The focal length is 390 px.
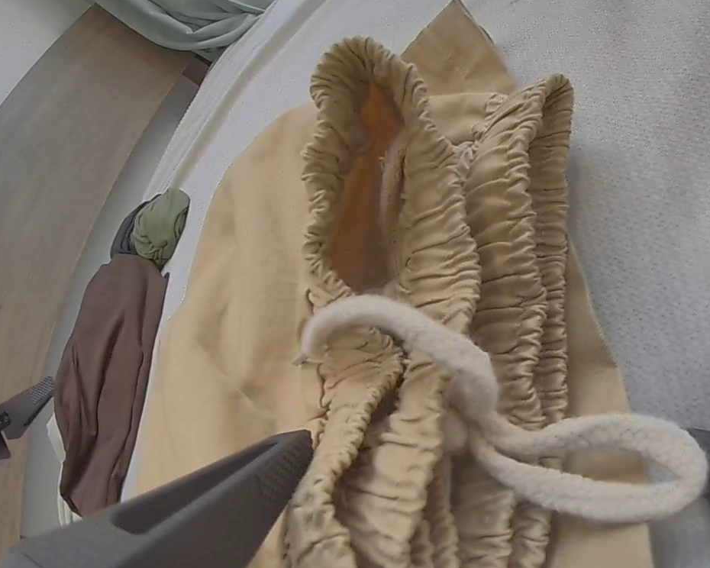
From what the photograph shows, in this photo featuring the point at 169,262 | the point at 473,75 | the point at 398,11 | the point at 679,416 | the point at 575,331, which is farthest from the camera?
the point at 169,262

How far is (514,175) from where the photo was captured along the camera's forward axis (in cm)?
8.9

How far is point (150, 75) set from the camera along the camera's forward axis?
115.9 centimetres

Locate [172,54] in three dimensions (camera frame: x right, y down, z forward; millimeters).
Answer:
(-656, -720, 1211)

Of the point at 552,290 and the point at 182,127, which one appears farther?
the point at 182,127

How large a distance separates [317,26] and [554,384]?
1.607 feet

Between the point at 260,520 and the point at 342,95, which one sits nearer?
the point at 260,520

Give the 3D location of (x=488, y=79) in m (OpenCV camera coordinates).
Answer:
(0.048, -0.081, 0.137)

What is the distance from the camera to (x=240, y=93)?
1.937ft

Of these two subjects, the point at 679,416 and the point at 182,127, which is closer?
the point at 679,416

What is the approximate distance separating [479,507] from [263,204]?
162 millimetres

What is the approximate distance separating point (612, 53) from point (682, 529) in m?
0.15

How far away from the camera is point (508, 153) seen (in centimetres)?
9.0

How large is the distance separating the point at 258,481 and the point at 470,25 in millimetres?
174

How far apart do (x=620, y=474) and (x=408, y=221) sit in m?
0.08

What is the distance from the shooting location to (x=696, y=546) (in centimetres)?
5.2

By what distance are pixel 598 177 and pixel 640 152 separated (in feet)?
0.05

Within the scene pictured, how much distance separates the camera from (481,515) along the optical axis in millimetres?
76

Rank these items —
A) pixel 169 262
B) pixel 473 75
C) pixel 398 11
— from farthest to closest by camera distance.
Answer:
pixel 169 262
pixel 398 11
pixel 473 75

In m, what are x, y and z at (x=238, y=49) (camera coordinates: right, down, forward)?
(-0.365, -0.635, 1.039)

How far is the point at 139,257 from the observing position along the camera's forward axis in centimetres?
55.7

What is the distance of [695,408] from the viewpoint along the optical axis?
0.06 metres

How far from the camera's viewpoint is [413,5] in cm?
25.1
